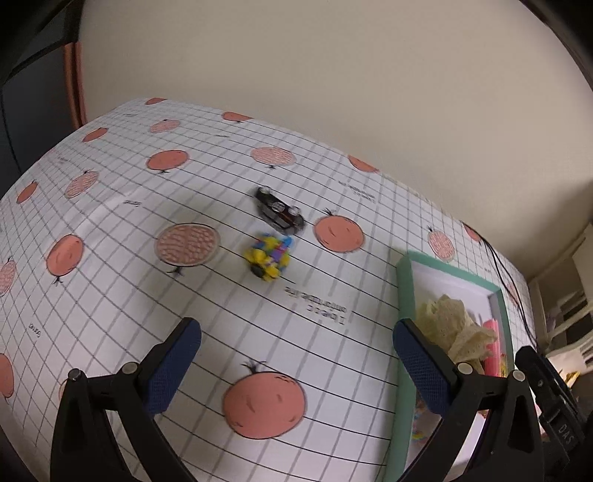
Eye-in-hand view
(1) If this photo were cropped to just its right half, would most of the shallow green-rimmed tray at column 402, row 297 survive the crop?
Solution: Yes
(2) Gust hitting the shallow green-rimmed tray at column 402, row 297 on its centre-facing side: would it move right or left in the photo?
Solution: Right
